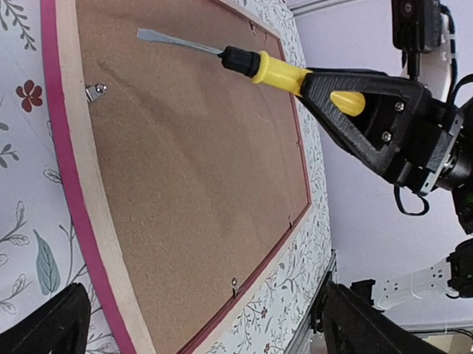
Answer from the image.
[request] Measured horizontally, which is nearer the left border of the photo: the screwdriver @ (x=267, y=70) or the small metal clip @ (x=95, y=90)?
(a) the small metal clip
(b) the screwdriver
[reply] (a) the small metal clip
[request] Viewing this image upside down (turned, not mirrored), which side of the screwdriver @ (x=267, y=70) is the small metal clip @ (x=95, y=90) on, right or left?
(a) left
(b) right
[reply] (b) right
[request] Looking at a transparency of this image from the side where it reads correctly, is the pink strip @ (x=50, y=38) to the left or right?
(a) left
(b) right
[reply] (a) left
